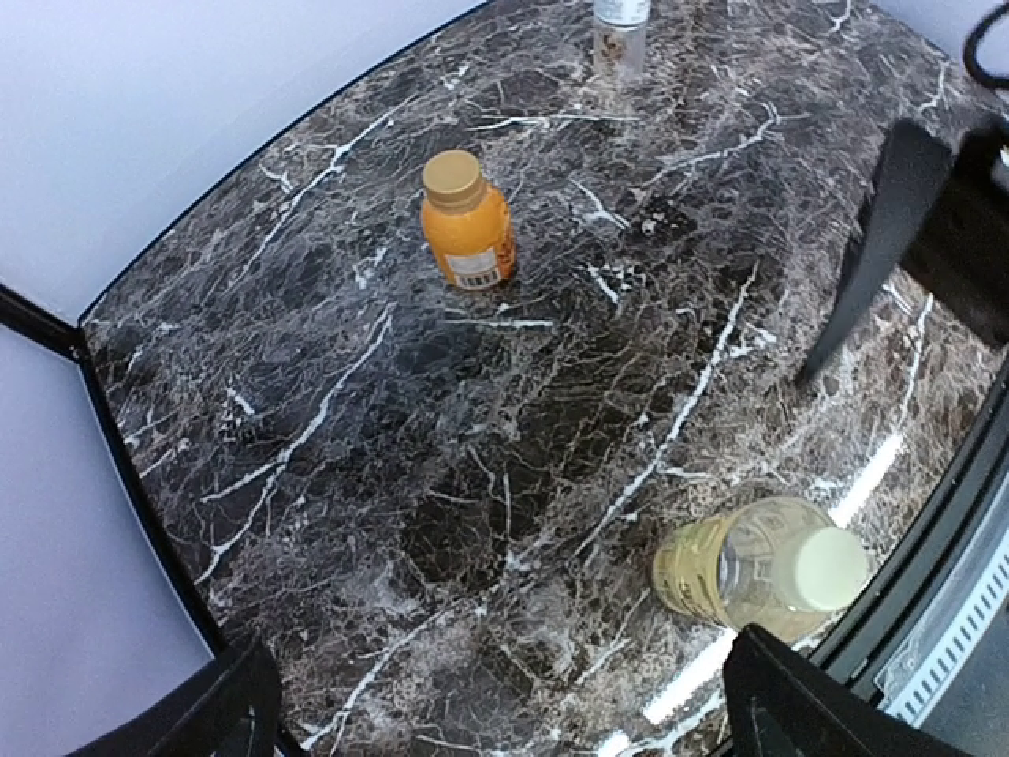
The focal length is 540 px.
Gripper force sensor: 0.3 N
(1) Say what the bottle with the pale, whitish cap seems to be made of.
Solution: It seems to be made of clear plastic.
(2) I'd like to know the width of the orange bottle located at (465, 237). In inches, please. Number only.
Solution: 2.5
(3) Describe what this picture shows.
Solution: A few bottles stand on a dark marble-patterned surface with white veins, with black gripper parts at the edges of the view.
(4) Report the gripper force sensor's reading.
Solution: 0.3 N
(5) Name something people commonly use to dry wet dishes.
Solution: A dish towel
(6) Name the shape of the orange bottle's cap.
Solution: A short cylinder
